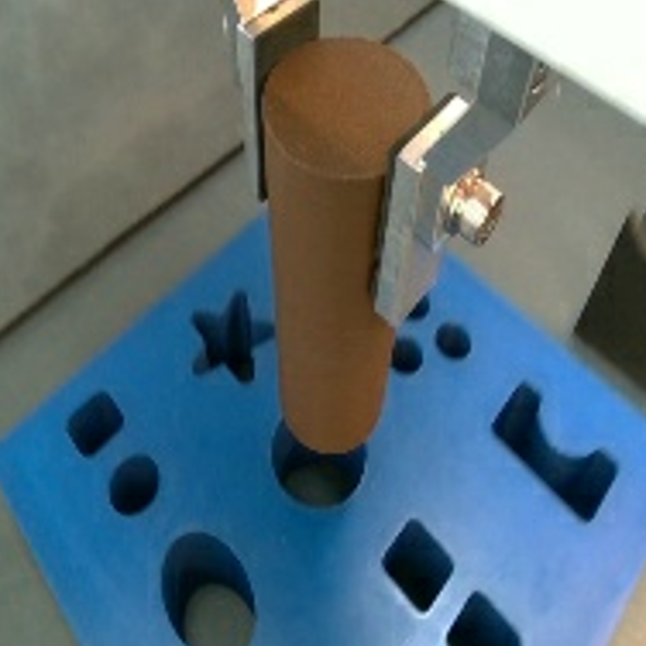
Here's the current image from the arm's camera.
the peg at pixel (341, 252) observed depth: 5.2 inches.
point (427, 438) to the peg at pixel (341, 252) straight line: 5.3 inches.
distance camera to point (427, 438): 9.8 inches.
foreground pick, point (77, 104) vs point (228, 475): Point (228, 475).
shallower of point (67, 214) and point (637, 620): Point (637, 620).
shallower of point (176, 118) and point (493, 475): Point (493, 475).
